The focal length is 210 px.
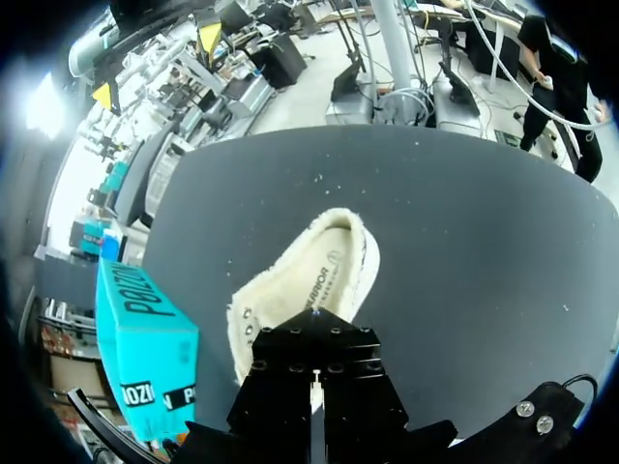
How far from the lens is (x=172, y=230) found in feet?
1.353

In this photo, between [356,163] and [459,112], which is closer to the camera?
[356,163]

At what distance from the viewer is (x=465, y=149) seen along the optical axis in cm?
19.3

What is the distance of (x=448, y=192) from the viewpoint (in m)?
0.193

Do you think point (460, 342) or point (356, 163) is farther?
point (356, 163)

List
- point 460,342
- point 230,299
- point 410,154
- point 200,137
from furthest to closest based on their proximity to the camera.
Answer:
point 200,137 > point 230,299 > point 410,154 > point 460,342

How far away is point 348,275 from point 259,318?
8.1 centimetres

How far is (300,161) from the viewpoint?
29.1cm

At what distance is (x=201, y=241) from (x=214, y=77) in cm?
198.3

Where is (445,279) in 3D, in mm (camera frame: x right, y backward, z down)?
(132, -174, 43)

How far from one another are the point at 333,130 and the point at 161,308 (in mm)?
436

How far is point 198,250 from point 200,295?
8.4 cm

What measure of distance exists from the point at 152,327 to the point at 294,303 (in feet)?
0.789

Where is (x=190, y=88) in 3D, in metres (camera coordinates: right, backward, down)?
(-2.161, -2.313, -2.579)

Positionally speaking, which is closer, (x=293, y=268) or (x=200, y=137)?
(x=293, y=268)

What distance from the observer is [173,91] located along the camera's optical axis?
209.1 centimetres

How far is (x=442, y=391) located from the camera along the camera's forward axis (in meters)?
0.137

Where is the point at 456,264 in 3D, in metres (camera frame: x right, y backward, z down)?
(0.145, -0.172, 0.027)

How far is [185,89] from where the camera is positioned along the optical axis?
225.6cm

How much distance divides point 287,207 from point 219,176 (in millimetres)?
209

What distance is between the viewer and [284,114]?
1536mm

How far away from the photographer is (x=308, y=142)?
29.8 centimetres

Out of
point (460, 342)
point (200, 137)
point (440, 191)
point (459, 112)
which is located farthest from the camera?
point (200, 137)
